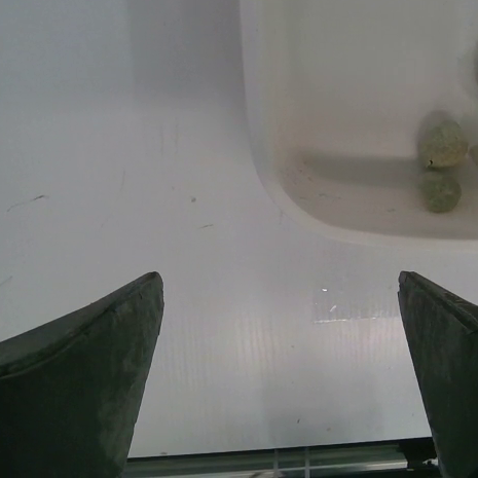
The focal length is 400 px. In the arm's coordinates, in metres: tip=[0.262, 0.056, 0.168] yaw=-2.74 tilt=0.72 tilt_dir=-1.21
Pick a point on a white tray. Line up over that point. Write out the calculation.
White tray: pixel (352, 67)
Where the gripper would land: (275, 225)
Error right in the picture ≈ 0.055 m
Error up in the picture ≈ 0.112 m
Picture right, in the arm's axes = (cos(yaw), sin(yaw)) = (cos(-2.74), sin(-2.74)) = (-0.920, -0.391)
Picture up, in the arm's axes = (-sin(yaw), cos(yaw)) = (0.391, -0.920)
Move = error right * picture right + error up * picture up = 0.055 * (-0.920, -0.391) + 0.112 * (0.391, -0.920) = (-0.007, -0.125) m
New position = tip + move = (0.262, 0.056) + (-0.007, -0.125) = (0.255, -0.069) m
Distance to move = sqrt((-0.007)^2 + (-0.125)^2) = 0.125 m
Lined up before the move (within 0.02 m)? 0.125 >= 0.02, so no
